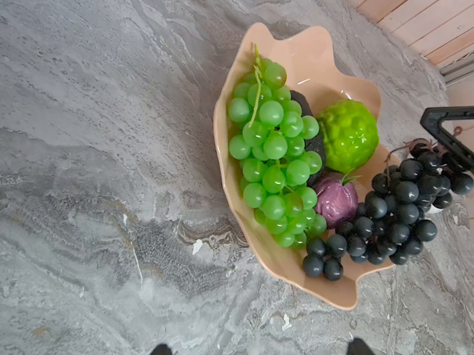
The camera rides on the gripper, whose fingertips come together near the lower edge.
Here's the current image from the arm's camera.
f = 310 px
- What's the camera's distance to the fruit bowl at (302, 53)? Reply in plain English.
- Depth: 0.303 m.
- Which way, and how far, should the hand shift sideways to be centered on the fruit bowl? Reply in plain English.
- For the fruit bowl: 0.042 m to the right.
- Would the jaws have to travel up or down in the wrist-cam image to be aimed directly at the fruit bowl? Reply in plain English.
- Go up.
